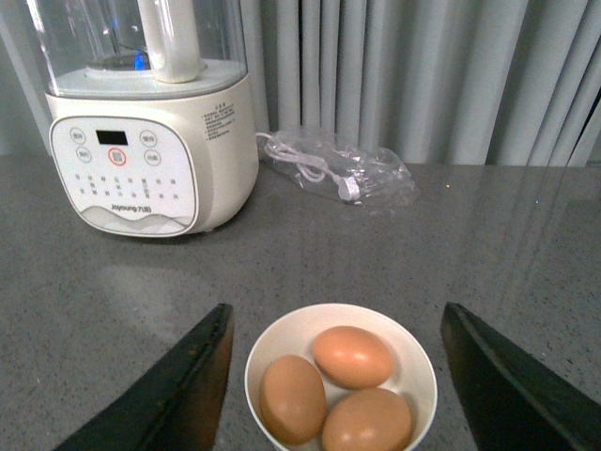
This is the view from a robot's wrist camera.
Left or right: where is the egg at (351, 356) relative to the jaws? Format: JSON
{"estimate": "right"}
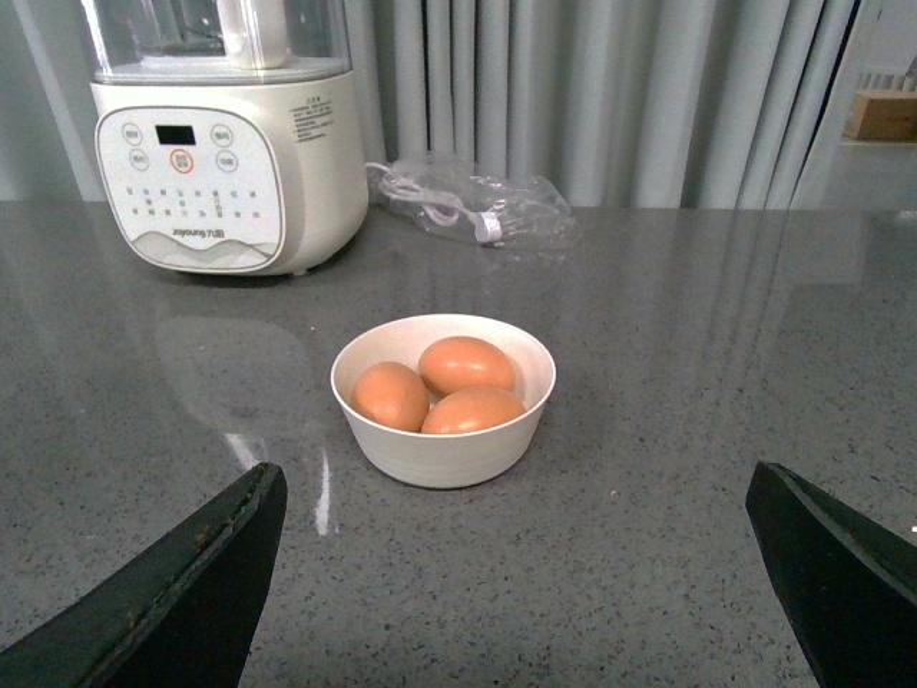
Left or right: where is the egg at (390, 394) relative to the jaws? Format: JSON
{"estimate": "left"}
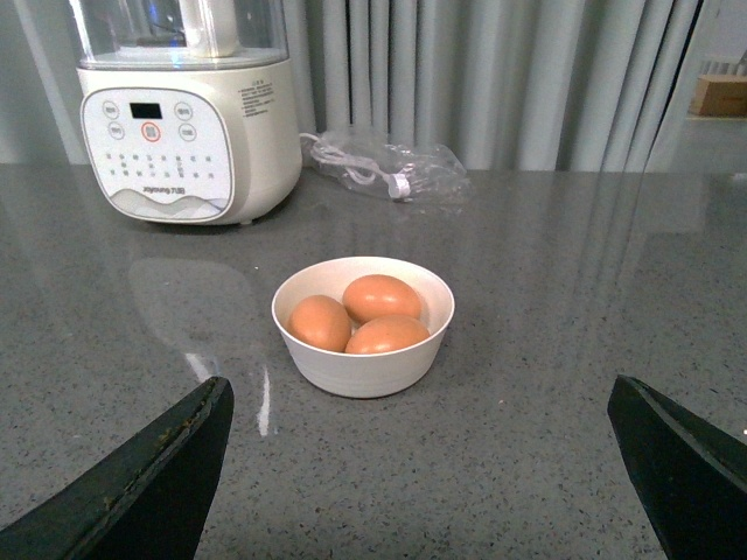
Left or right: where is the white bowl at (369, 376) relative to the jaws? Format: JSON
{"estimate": "left"}
